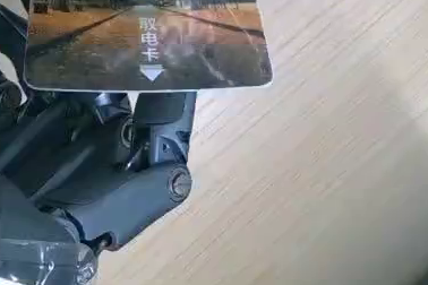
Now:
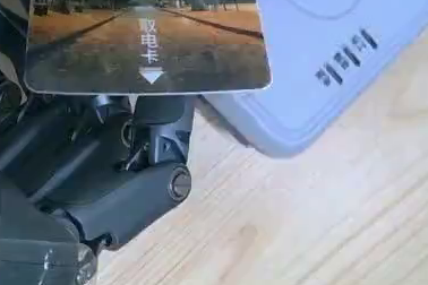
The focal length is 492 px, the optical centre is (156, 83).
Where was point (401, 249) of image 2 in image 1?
[215, 140]
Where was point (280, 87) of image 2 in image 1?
hidden
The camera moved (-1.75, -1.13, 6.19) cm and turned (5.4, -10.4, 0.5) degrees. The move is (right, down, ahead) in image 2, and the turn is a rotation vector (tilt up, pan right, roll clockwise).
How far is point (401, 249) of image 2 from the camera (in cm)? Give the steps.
Match in image 1: (215, 140)
Lens distortion: small
With the camera's turn undone = (215, 140) rotated by (-5.4, 10.4, -0.5) degrees = (311, 190)
Disparity in x = 311 − 401 = -90 px
Pixels from centre = 311 − 156 = 155 px
Depth = (focal length × move right − pixels from centre × move ahead) / disparity = (492 × (-1.75) − 155 × 6.19) / (-90) = (-861 − 959.45) / (-90) = -1820.45 / (-90) = 20.2 cm
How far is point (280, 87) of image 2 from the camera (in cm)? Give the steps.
Match in image 1: hidden, so can't triangulate
Depth by eye ≈ 15.3 cm
